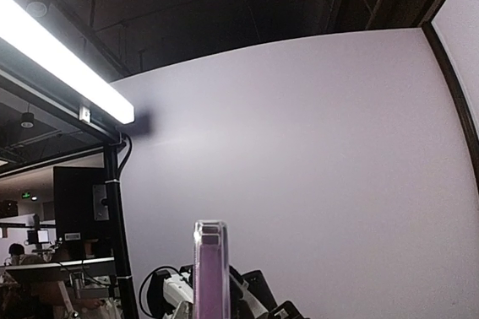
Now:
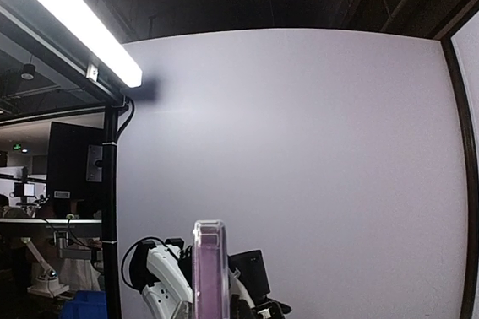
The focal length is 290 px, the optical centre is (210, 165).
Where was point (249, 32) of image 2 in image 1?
[232, 53]
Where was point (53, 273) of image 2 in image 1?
[76, 314]
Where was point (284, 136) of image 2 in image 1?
[281, 149]
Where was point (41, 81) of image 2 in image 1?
[42, 128]
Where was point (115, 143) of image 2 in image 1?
[117, 180]
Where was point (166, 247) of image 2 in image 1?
[180, 276]
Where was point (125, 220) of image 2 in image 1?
[137, 254]
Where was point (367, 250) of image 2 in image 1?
[382, 249]
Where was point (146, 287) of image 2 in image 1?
[165, 315]
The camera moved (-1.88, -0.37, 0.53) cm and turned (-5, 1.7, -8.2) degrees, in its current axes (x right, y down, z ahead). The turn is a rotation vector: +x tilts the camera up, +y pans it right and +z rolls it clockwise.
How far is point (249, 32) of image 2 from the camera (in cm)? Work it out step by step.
Same point in image 1: (232, 53)
Lens distortion: too large to triangulate
Depth ≈ 72.5 cm
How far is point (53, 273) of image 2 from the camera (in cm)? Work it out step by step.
Same point in image 1: (76, 314)
Lens distortion: too large to triangulate
Depth ≈ 111.5 cm
